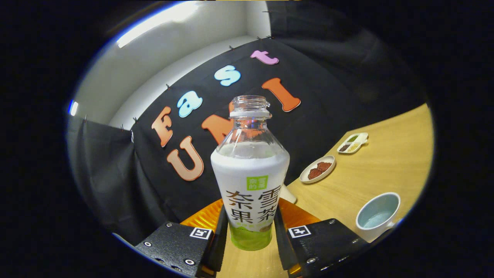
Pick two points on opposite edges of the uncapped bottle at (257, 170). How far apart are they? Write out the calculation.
True size ≈ 5.3 cm
Edge pixels: (216, 181), (289, 162)
Size in pixels = √((289 - 216)² + (181 - 162)²) = 75 px
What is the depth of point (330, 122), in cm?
69.6
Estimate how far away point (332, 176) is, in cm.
35.8
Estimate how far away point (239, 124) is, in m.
0.088
